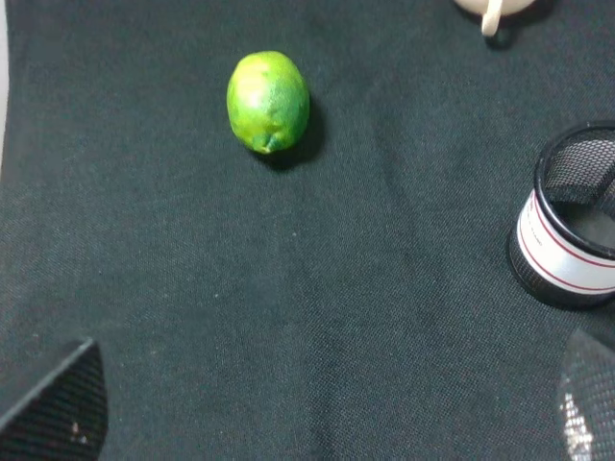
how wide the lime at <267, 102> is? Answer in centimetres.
I'd say 6.3 centimetres.
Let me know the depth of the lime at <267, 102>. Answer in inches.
It's roughly 16.6 inches from the lens.
